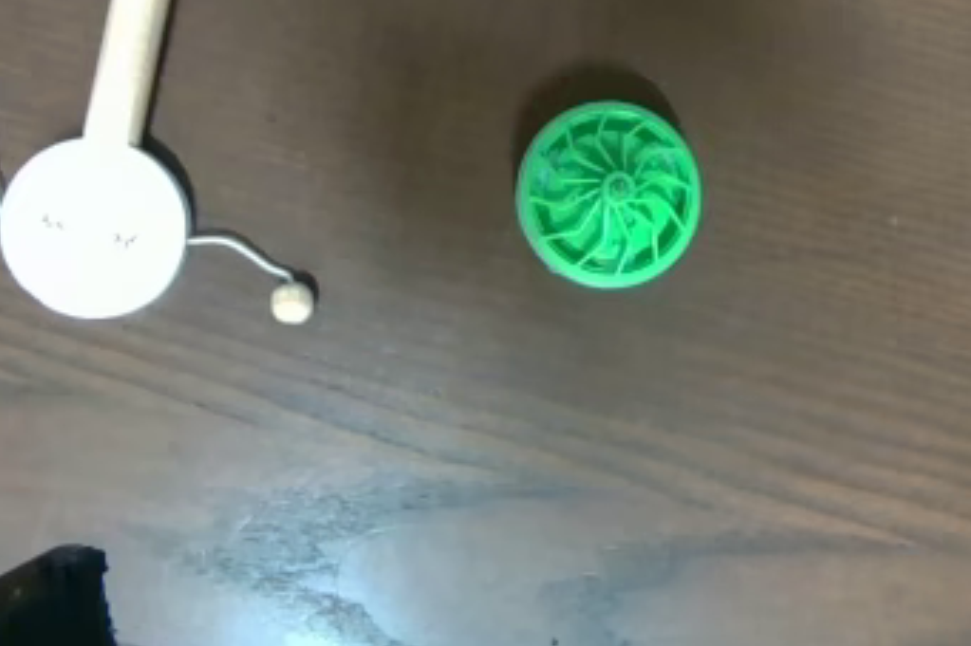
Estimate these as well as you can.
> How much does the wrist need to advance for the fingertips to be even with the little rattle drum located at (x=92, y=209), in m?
0.168 m
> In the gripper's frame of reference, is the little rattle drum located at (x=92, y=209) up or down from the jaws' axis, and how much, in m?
down by 0.025 m
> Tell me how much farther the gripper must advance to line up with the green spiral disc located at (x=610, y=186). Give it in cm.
16.6 cm
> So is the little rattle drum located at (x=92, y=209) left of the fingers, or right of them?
left
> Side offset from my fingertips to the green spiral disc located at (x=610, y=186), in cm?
right by 2.0 cm
